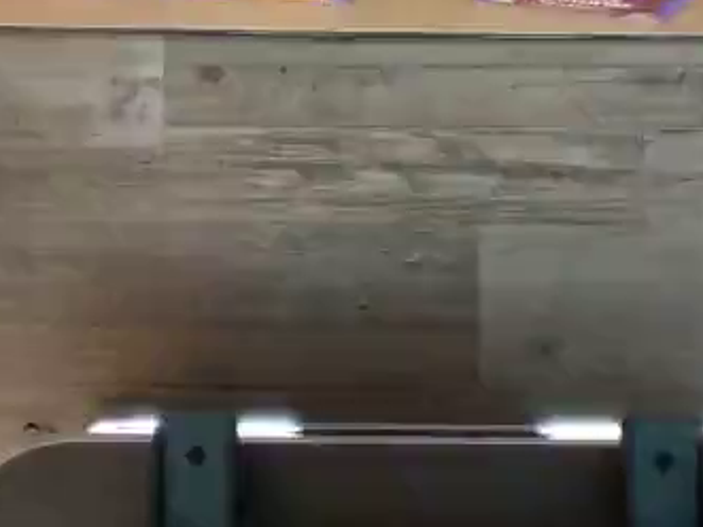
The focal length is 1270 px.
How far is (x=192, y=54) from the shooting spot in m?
0.999

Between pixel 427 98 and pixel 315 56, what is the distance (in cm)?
9.4

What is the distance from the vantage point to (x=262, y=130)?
999 millimetres

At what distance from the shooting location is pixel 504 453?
0.671 metres

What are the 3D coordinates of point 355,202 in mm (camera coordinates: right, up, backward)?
(3, 47, -998)

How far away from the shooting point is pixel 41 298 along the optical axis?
1.004 metres

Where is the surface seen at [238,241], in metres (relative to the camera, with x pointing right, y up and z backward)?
(-0.088, 0.017, -1.000)

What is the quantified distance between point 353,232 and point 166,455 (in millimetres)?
382

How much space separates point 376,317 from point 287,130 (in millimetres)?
162

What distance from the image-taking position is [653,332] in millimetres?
993

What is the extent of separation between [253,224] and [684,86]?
350 mm

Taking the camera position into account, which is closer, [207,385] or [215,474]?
[215,474]

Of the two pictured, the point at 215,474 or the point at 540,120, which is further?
the point at 540,120

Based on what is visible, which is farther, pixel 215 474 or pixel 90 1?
pixel 90 1

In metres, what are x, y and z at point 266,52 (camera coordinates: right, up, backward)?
(-0.066, 0.165, -0.998)

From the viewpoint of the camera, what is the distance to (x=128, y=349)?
100.3 cm

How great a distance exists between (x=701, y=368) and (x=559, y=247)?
14.3cm

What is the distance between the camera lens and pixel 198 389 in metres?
1.003

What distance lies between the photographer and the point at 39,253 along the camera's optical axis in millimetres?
1003

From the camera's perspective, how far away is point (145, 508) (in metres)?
0.669

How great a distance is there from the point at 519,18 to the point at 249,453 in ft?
1.356
